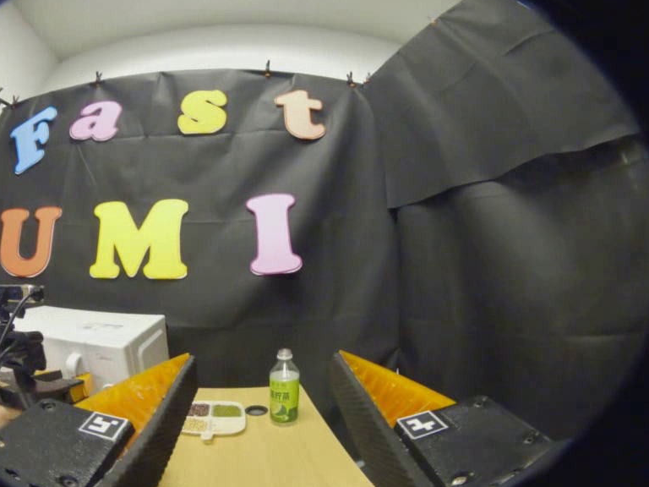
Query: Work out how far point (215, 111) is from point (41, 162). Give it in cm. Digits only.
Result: 76.1
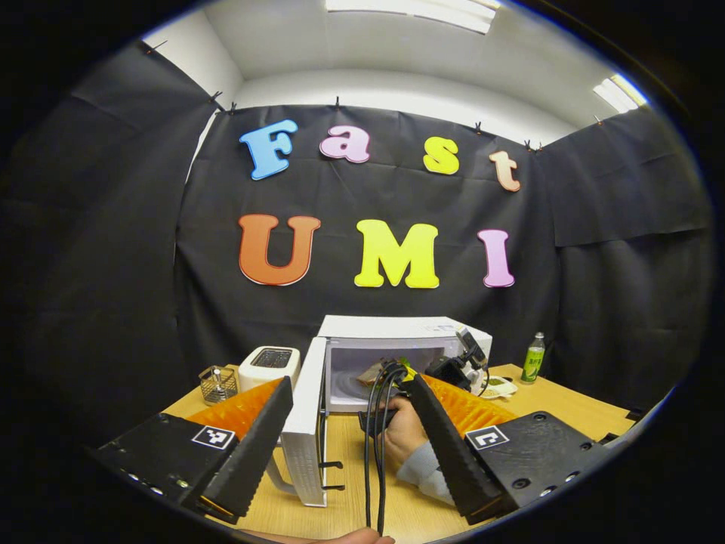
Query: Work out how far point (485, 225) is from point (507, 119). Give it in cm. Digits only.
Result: 109.4
